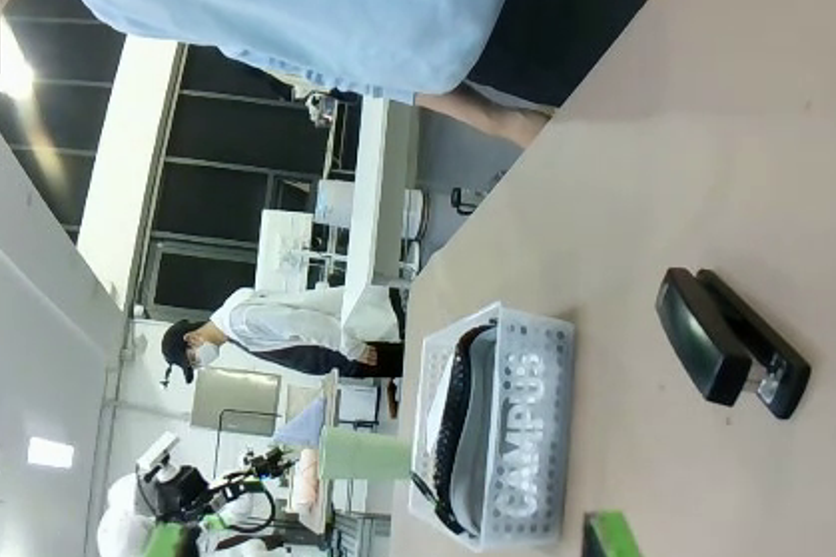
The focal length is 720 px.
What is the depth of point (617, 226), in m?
0.55
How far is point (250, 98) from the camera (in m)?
6.21
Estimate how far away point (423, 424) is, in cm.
86.7
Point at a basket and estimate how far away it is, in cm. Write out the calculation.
Position in the image: (535, 346)
Opposite edges: (482, 550), (501, 305)
Span in the image = sqrt((501 - 482)^2 + (550 - 305)^2) = 246 px
Actual span: about 20.5 cm
Depth = focal length * actual span / span in the image = 720 * 20.5 / 246 = 60.0 cm
